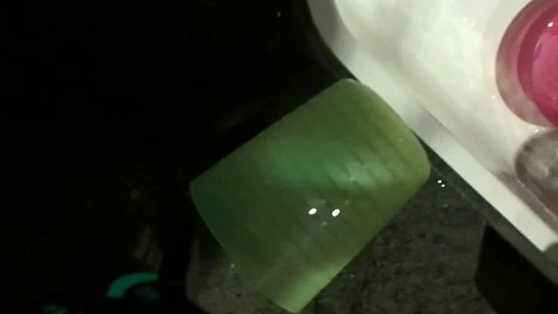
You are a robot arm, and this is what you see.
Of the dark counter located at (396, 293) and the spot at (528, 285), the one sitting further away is the dark counter located at (396, 293).
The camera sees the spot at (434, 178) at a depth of 27.4 cm.
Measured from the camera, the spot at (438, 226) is 28.2 cm away.
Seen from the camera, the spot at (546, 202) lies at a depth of 48.5 cm.
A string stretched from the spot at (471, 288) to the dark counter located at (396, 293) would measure 4.1 cm.
